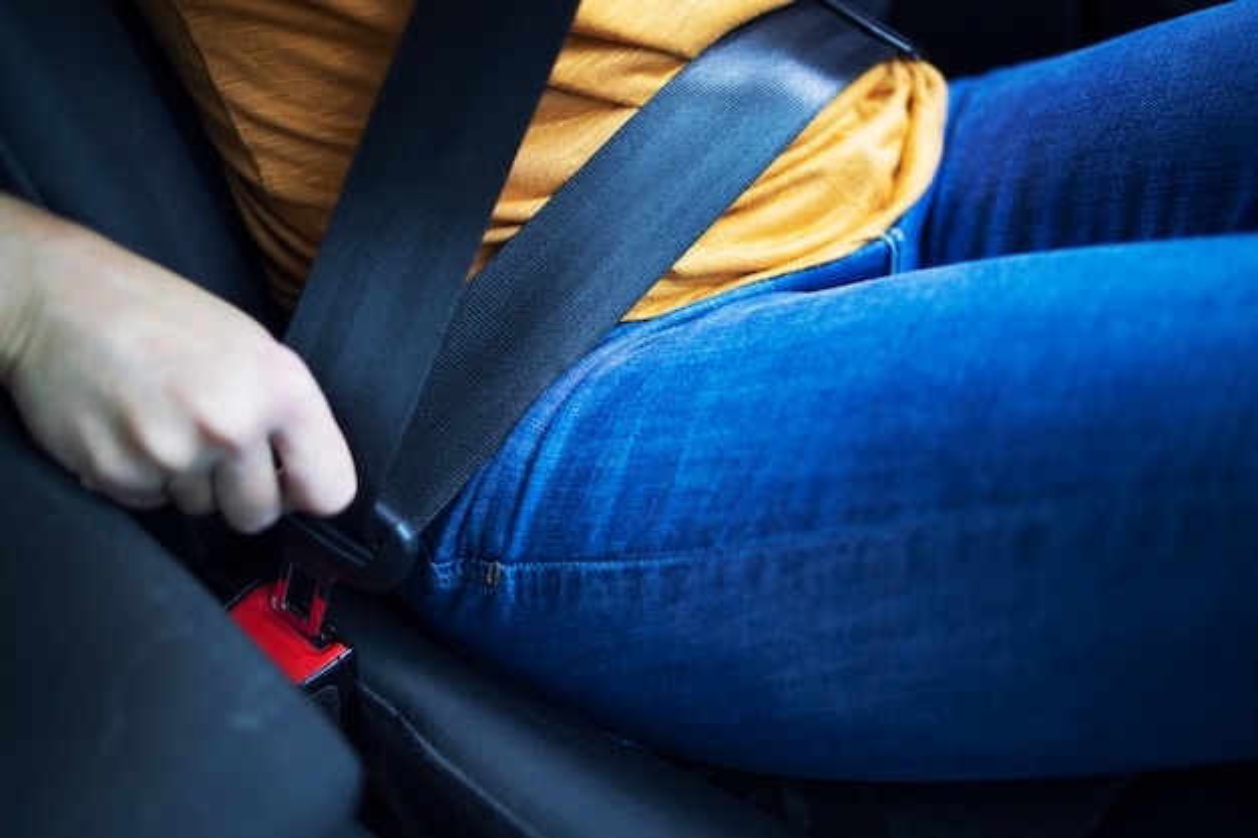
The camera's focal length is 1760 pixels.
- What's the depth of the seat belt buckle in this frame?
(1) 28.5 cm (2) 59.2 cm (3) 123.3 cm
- (2)
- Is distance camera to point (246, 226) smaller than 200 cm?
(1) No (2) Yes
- (2)
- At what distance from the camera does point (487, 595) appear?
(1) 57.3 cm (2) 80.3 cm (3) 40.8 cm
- (1)
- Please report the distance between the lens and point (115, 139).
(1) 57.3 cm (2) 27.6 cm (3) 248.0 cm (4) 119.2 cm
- (1)
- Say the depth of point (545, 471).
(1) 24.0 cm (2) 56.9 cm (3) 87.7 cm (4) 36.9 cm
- (2)
